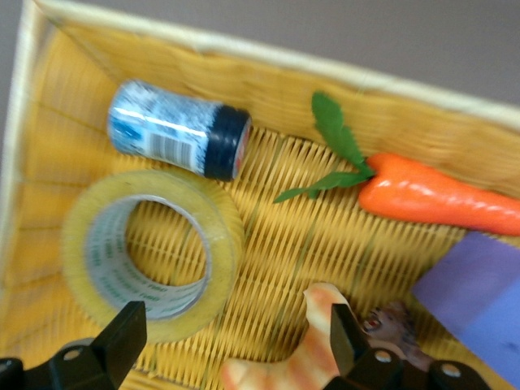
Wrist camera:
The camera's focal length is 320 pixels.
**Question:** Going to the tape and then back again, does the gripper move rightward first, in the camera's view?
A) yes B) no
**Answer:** B

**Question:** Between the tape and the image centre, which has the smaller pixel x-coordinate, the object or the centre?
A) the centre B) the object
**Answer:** B

